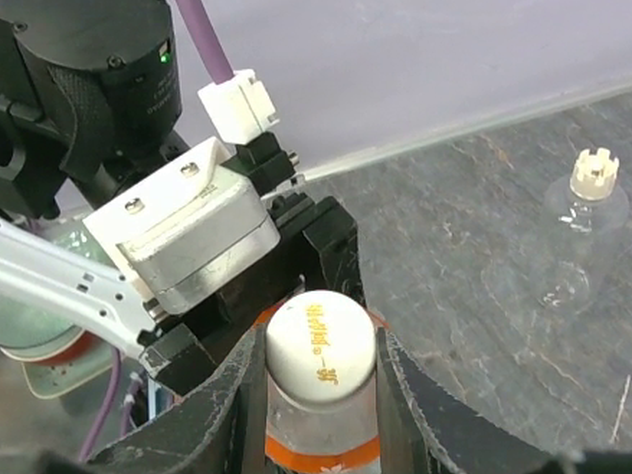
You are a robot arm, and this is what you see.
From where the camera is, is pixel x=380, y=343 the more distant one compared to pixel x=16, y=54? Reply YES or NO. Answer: NO
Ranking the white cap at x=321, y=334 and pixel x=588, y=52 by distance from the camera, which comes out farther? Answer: pixel x=588, y=52
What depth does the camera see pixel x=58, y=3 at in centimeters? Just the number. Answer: 21.3
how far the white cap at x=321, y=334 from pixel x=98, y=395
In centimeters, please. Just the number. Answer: 54.8
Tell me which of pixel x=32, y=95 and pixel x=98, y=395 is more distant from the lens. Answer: pixel x=98, y=395
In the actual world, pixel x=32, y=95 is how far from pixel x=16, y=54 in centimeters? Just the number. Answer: 2.0
